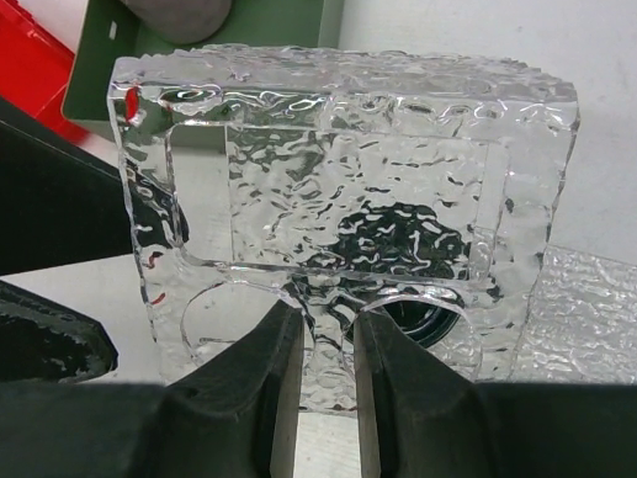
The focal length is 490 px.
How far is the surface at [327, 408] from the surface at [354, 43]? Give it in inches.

I get 13.4 inches.

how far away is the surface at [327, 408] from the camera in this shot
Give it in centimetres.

Around 15.0 centimetres.

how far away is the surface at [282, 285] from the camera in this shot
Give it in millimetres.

Roughly 126 millimetres from the viewpoint.

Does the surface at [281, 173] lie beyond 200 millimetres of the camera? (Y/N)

N

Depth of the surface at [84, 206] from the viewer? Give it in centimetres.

About 15.0 centimetres from the camera.

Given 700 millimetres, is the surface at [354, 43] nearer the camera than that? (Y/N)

Y

